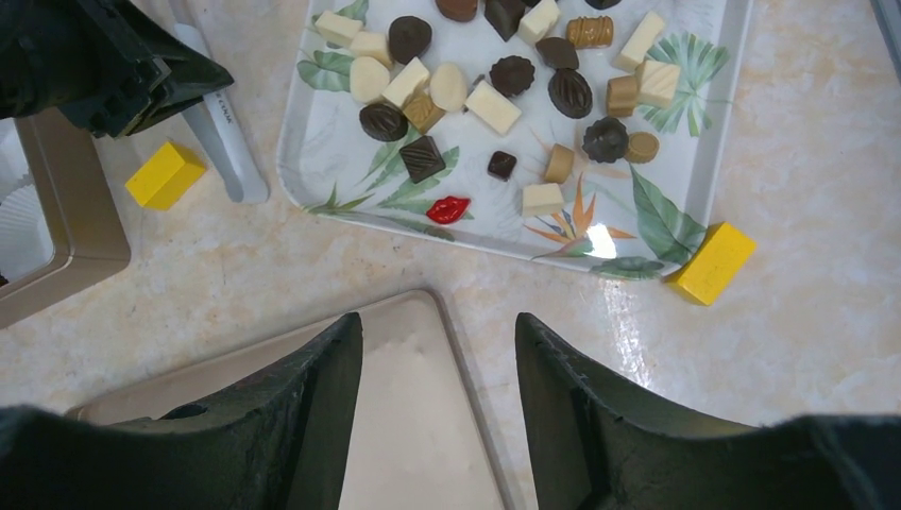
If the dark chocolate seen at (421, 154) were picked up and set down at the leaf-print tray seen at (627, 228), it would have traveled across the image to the right.
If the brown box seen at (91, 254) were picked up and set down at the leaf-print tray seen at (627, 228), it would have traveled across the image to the right.
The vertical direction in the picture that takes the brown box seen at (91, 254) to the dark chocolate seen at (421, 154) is up.
